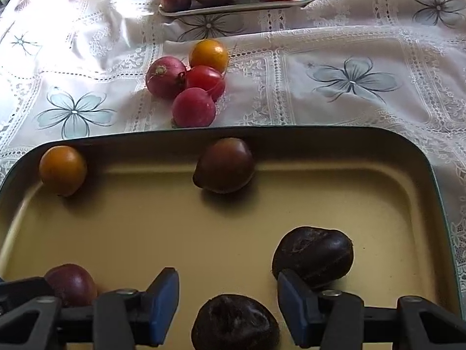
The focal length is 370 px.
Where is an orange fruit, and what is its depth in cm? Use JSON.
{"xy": [63, 170], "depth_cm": 25.7}
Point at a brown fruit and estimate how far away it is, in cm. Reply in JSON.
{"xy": [223, 166], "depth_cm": 23.7}
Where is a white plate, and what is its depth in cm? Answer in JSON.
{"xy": [239, 8], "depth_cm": 37.5}
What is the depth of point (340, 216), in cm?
22.8
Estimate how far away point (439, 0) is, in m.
0.34
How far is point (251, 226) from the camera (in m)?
0.24
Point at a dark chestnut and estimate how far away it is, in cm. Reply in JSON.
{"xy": [234, 331], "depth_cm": 17.1}
